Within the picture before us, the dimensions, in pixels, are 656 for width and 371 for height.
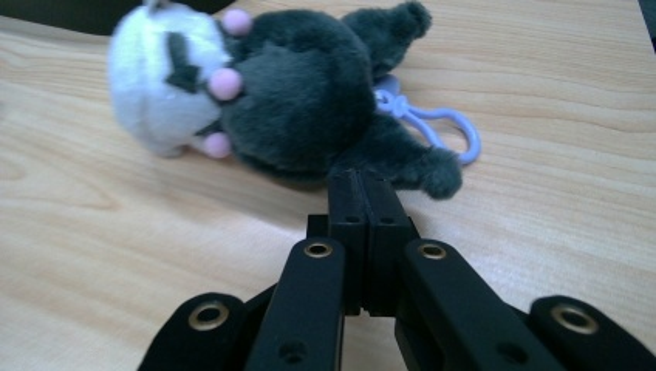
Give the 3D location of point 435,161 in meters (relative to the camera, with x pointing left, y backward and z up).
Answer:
(-0.035, -0.110, 0.008)

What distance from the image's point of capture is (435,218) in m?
0.13

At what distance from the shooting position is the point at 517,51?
0.18 meters

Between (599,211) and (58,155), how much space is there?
231 millimetres

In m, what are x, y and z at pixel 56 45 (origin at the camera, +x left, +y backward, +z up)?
(0.157, -0.193, 0.081)

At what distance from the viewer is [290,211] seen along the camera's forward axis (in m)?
0.13

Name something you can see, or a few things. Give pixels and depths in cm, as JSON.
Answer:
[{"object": "lilac clasp", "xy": [452, 129], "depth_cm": 15.4}]

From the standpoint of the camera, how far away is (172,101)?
11.7cm

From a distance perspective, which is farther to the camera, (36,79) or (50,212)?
(36,79)

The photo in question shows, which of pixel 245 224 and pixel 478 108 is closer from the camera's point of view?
pixel 245 224

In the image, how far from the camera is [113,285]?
0.12 meters

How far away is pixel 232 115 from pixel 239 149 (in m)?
0.01

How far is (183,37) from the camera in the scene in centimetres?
11.4

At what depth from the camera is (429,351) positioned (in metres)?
0.07

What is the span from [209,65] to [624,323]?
0.16m

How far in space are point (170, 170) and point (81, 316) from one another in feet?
0.20

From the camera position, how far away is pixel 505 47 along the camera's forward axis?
18.6cm
